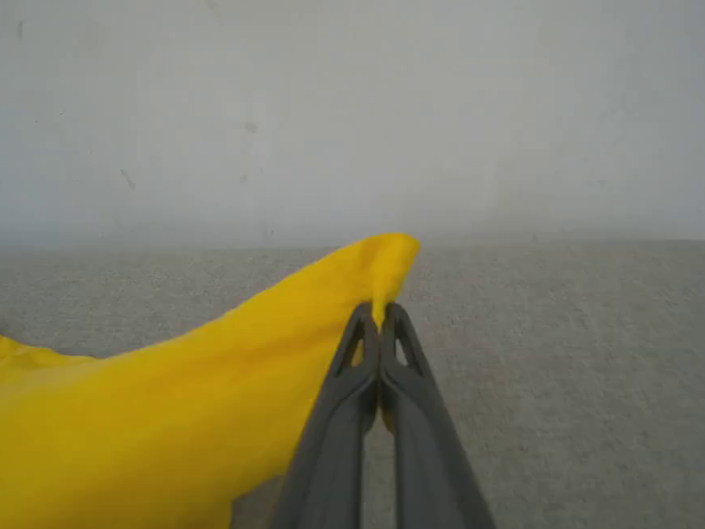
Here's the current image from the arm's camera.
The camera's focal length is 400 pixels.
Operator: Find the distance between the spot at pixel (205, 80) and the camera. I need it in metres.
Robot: 0.297
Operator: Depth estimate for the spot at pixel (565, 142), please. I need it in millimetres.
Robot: 312
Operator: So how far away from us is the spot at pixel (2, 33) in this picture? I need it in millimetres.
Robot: 282
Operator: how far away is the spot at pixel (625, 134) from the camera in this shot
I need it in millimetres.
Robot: 304
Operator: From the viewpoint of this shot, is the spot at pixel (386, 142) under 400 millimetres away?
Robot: Yes
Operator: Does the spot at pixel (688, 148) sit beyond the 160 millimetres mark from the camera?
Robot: Yes
